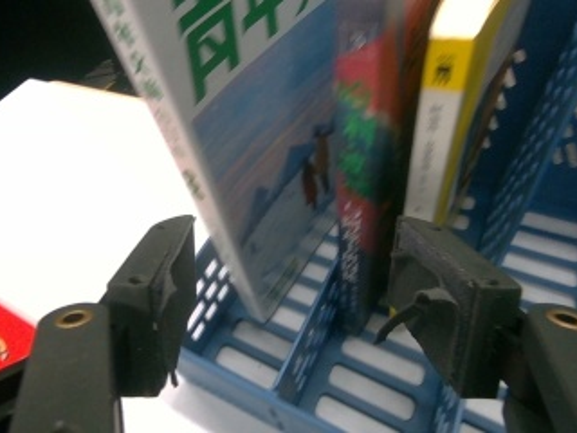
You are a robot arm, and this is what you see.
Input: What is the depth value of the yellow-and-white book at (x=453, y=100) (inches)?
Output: 5.8 in
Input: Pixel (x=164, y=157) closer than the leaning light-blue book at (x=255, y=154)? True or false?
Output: False
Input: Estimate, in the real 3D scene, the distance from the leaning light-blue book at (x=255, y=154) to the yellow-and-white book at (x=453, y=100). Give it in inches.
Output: 4.3 in
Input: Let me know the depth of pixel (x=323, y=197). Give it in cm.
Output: 32.3 cm
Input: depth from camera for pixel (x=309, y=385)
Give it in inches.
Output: 10.9 in
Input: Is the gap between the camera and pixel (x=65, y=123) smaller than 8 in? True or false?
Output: False
